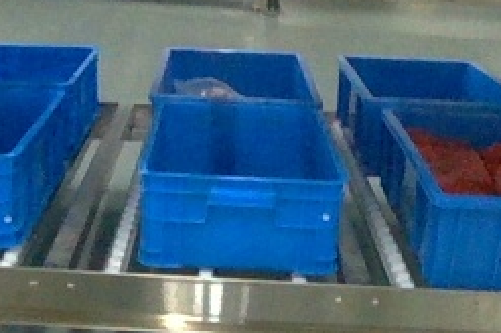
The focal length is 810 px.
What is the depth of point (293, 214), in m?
1.264
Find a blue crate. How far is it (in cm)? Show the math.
Pixel: (260, 208)
Endpoints: (142, 182), (342, 192)
Size in the image = √((342 - 142)² + (192 - 182)²) = 200 px
Physical size ≈ 30.9 cm
Depth = focal length · physical size / size in the image = 810 · 30.9 / 200 = 125.1 cm
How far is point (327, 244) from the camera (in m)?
1.290
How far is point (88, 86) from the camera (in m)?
1.925
